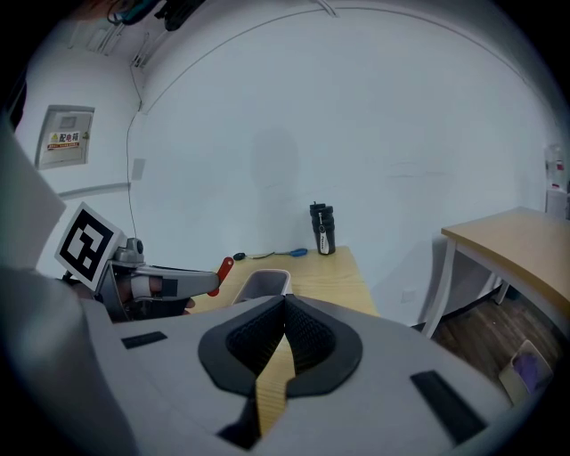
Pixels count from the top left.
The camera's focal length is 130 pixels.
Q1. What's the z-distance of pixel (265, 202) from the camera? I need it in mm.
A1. Estimated at 570 millimetres.

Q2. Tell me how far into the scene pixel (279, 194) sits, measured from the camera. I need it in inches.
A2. Somewhere near 21.6 inches.

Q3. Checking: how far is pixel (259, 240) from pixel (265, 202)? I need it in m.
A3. Just about 0.182 metres.

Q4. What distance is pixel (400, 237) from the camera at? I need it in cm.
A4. About 46.4 centimetres from the camera.

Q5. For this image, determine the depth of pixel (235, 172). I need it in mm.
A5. Estimated at 568 millimetres.

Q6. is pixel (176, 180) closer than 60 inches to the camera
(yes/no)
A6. yes

